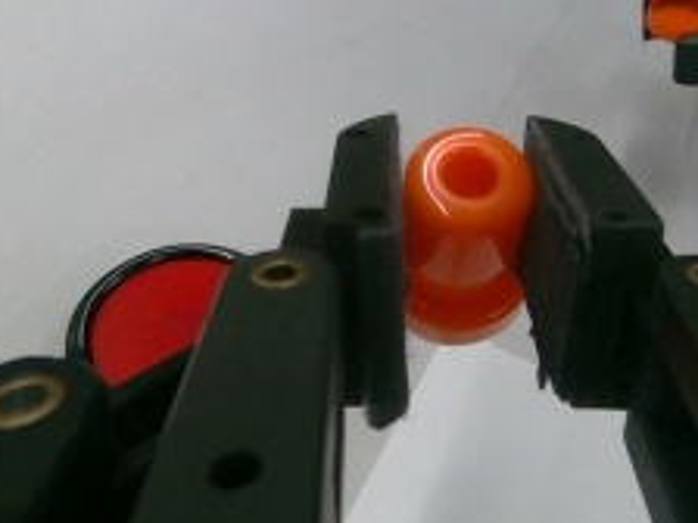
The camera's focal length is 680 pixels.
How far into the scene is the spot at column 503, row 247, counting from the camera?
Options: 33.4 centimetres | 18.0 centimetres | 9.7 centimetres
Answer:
9.7 centimetres
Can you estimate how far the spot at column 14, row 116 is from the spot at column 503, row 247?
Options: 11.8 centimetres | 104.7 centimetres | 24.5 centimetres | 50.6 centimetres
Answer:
24.5 centimetres
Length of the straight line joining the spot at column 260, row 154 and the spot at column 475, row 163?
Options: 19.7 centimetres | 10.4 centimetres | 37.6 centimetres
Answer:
19.7 centimetres
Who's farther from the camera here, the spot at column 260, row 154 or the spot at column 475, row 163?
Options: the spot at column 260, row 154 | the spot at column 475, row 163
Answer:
the spot at column 260, row 154
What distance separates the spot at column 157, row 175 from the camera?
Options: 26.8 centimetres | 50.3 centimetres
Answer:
26.8 centimetres
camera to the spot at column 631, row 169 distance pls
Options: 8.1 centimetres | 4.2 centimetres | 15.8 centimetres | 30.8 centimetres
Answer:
30.8 centimetres
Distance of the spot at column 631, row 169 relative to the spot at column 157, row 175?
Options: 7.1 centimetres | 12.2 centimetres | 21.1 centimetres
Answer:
21.1 centimetres
